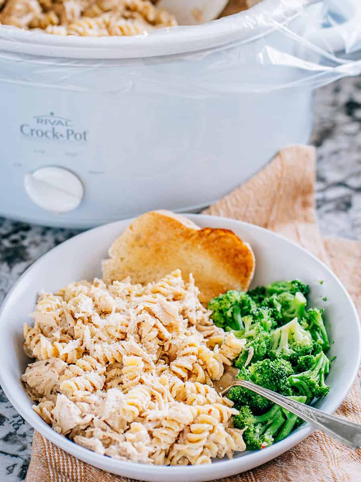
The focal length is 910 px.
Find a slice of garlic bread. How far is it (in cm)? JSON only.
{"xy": [182, 252], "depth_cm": 66.6}
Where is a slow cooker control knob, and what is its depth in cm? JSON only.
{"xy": [54, 188], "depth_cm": 66.6}
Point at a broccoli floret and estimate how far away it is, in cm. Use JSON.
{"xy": [266, 424], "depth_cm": 55.3}
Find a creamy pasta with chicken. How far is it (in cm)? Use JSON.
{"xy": [133, 370], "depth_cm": 55.5}
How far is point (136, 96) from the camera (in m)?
0.62
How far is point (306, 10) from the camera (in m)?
0.65
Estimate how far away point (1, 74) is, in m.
0.61
